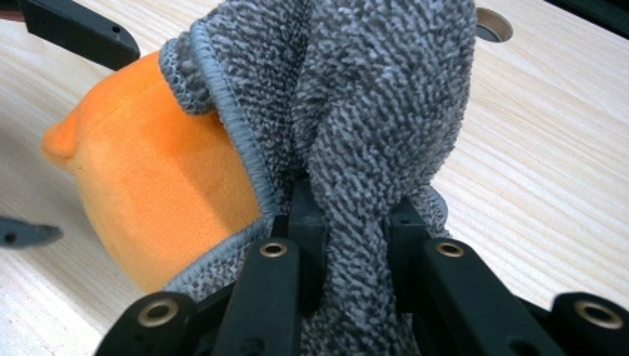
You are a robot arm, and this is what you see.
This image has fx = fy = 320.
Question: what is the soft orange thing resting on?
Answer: it's resting on a light wood-grain surface.

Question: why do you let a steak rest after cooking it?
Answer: so it keeps its juices

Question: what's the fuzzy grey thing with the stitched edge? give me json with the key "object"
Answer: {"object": "cloth"}

Question: Farther one, point (298, 92) or point (153, 92)?
Answer: Point (153, 92)

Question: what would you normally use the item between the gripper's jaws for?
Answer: wiping and drying things

Question: When you look at this picture and think about how far things are from the camera, which would you say is nearer, point (180, 28) or the orange plush ball at (155, 184)?
Answer: The orange plush ball at (155, 184)

Question: distance between the orange plush ball at (155, 184) and point (298, 92)? No need to be exact.
Answer: About 0.05 metres

